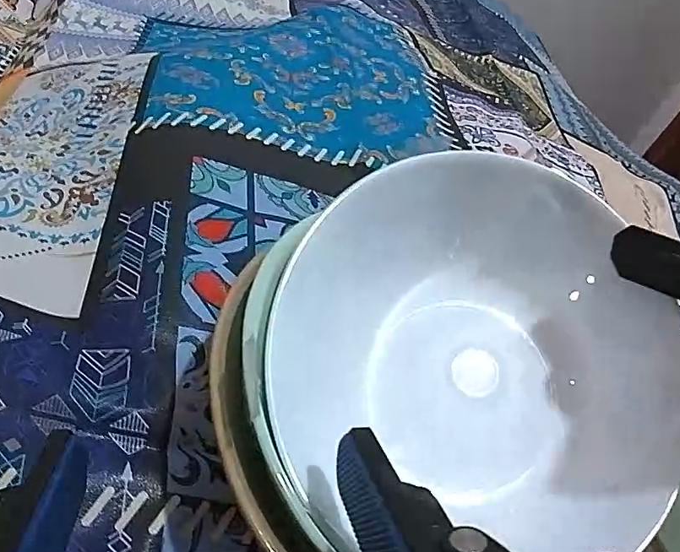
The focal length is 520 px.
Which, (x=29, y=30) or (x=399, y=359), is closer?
(x=399, y=359)

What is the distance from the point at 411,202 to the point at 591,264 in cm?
7.3

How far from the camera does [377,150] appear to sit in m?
0.315

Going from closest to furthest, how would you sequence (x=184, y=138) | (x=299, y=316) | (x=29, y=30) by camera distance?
(x=299, y=316) → (x=184, y=138) → (x=29, y=30)

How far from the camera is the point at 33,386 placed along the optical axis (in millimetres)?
140

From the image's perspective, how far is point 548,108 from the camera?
0.617 meters

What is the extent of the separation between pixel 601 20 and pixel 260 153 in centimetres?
205.9

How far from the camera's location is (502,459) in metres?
0.157

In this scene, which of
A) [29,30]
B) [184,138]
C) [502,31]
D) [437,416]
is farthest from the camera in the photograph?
[502,31]

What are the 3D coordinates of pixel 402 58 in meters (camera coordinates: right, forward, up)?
(0.062, 0.425, 0.188)

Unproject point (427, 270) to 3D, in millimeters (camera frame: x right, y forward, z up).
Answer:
(30, 174, 2)

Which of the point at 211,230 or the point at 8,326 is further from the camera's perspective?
the point at 211,230

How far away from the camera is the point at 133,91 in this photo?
0.947 ft

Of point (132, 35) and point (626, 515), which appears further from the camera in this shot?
point (132, 35)

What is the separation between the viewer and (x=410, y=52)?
44.6 centimetres

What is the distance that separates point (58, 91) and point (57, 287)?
21.3 cm

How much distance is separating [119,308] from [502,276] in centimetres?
13.8

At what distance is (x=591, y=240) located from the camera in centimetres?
17.4

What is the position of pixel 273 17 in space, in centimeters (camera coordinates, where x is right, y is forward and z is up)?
(-5.8, 50.6, 27.8)

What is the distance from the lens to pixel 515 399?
0.169 metres

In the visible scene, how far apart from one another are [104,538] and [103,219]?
0.452ft

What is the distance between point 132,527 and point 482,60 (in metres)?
0.647

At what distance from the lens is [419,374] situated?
16.2cm
